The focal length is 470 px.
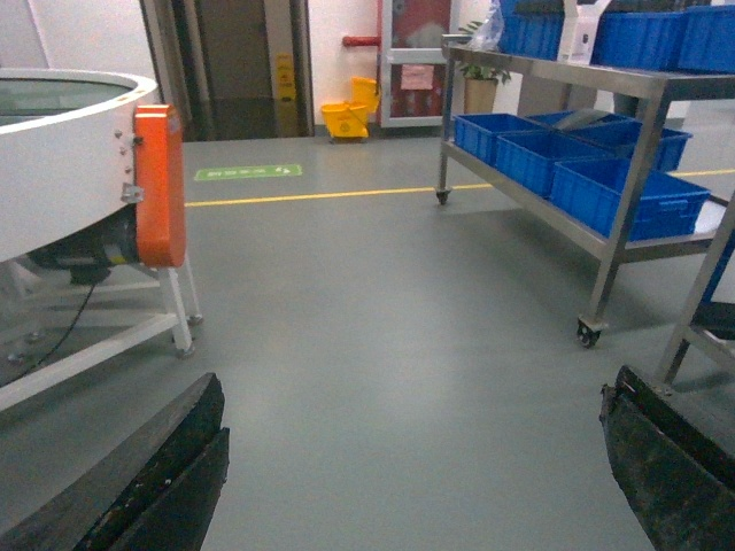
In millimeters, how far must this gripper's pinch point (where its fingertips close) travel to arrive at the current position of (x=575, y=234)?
1727

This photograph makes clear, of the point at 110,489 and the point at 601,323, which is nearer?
the point at 110,489

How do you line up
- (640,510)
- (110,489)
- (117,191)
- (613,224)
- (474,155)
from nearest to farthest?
(110,489)
(640,510)
(117,191)
(613,224)
(474,155)

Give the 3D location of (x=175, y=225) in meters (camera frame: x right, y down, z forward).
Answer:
(-0.569, -0.169, 1.283)

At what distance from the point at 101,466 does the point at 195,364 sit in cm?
163.1

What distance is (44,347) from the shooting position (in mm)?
1548

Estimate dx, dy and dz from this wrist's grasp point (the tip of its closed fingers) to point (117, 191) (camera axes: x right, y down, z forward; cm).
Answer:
(-67.3, -26.4, 106.6)

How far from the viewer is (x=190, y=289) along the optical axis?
1729 mm

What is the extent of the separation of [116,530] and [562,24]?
2.23 meters

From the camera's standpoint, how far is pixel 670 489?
0.268ft

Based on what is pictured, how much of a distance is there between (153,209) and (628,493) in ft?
4.35

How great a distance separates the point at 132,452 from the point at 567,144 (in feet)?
7.93

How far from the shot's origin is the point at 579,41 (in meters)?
1.75

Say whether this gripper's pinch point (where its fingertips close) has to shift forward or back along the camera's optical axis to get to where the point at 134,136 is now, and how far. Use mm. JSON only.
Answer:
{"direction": "forward", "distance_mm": 1112}

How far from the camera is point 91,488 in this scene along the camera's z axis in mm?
68

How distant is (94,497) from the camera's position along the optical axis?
0.216 feet

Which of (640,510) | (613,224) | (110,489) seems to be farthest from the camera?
(613,224)

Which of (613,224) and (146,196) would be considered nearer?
(146,196)

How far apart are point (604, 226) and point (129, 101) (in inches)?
59.36

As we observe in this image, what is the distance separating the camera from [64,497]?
0.217ft

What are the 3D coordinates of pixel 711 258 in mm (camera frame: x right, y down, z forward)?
(888, -73, 1235)

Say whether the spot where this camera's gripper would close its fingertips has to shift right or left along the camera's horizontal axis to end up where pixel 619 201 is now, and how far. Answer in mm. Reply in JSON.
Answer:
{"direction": "right", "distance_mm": 773}

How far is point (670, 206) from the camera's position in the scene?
4.933 ft

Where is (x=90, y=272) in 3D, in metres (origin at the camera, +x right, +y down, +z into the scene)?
(-0.809, -0.038, 1.284)

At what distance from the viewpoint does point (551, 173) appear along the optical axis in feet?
6.11

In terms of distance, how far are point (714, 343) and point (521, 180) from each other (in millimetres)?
1048

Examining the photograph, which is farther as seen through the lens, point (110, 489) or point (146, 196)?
point (146, 196)
